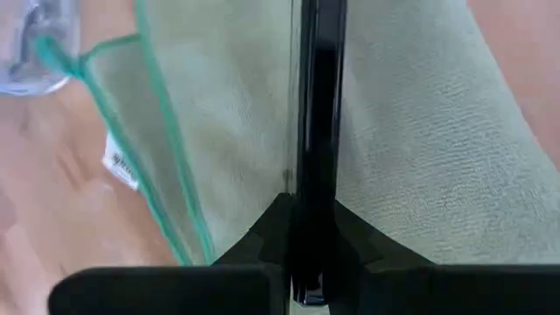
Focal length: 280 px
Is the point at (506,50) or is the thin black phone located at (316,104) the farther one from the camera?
The point at (506,50)

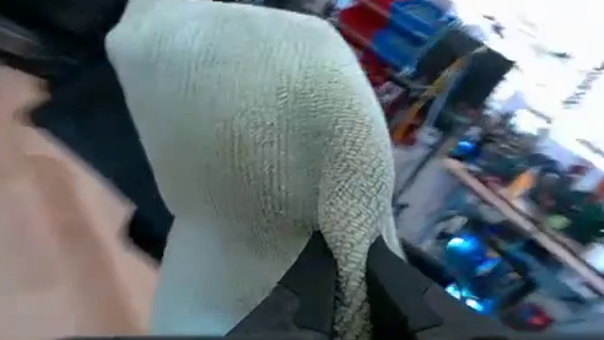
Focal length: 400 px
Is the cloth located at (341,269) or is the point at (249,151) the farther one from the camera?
The point at (249,151)

